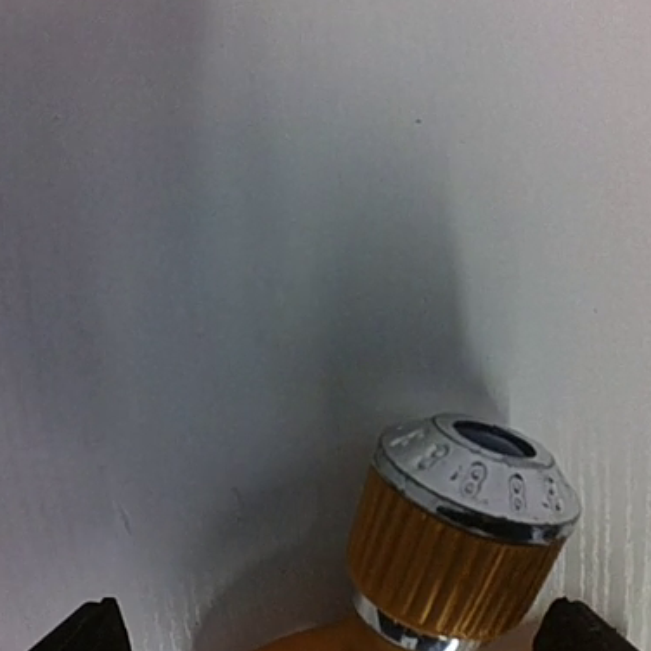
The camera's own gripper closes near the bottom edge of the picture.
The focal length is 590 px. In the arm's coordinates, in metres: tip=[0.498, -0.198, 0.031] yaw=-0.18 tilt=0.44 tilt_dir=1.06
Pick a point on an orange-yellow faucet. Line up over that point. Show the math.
Orange-yellow faucet: pixel (468, 511)
Going straight down, the gripper lands at: (323, 571)
Error right in the picture ~ 0.019 m
Error up in the picture ~ 0.025 m
Picture right, in the arm's axes = (cos(yaw), sin(yaw)) = (cos(-0.18), sin(-0.18)) = (0.984, -0.179)
Picture up, in the arm's axes = (-sin(yaw), cos(yaw)) = (0.179, 0.984)
Move = error right * picture right + error up * picture up = 0.019 * (0.984, -0.179) + 0.025 * (0.179, 0.984) = (0.023, 0.021) m
Target = tip + move = (0.498, -0.198) + (0.023, 0.021) = (0.521, -0.177) m
Length of the move = sqrt(0.023**2 + 0.021**2) = 0.031 m
Lined up to begin with (within 0.02 m)? 0.031 >= 0.02, so no
